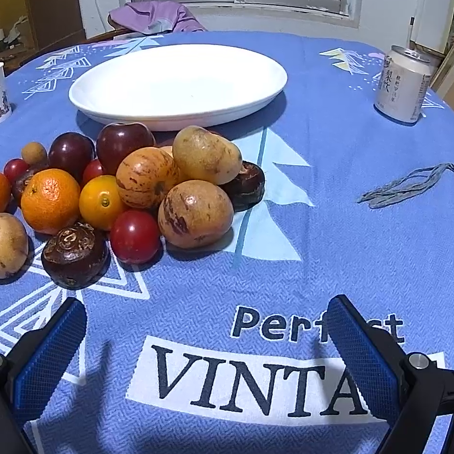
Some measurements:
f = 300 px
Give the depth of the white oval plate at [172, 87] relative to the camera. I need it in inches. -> 14.0 in
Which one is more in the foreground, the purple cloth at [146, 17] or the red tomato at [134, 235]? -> the red tomato
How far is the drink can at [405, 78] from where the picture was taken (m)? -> 0.266 m
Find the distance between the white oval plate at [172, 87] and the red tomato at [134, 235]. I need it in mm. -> 259 mm
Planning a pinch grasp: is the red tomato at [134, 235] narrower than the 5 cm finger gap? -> yes
